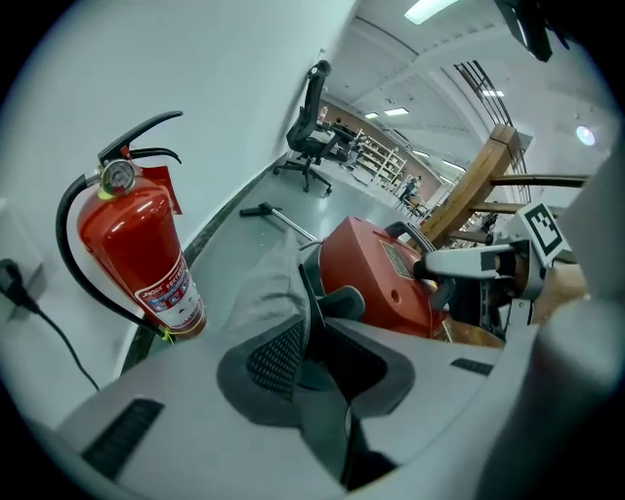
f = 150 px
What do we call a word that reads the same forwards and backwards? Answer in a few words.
A palindrome

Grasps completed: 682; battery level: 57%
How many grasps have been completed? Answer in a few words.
682 grasps

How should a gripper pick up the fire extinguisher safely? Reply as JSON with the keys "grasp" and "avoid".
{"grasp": "hold it firmly by the carrying handle or around the body and keep it upright", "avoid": "squeezing the discharge lever or pulling on the hose"}

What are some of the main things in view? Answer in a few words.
Fire extinguisher, office chair, red case, wooden frame, shelves, black plug

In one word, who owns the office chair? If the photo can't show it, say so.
Unknown

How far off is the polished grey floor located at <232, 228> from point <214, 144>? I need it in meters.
0.393 m or so.

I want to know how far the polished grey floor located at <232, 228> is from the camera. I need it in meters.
It's about 0.660 m away.

